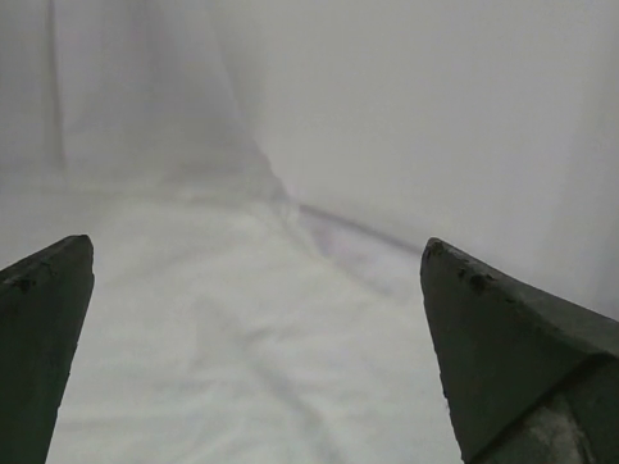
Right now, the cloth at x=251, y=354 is 0.097 m from the gripper tips.
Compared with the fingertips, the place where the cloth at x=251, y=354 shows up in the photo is lower.
